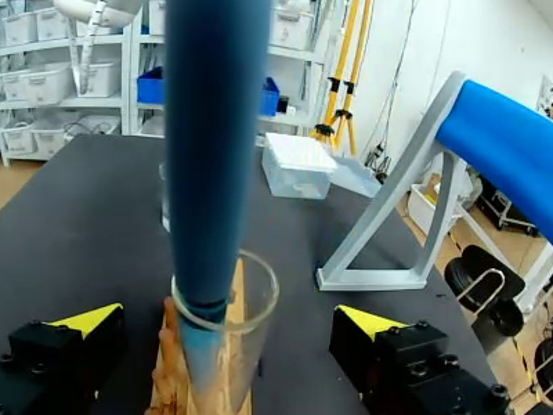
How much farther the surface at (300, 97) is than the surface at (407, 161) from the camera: 193.3 centimeters.
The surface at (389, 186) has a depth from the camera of 27.5 centimeters.
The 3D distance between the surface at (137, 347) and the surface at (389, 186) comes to 28.4 centimeters.
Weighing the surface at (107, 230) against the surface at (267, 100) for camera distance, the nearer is the surface at (107, 230).
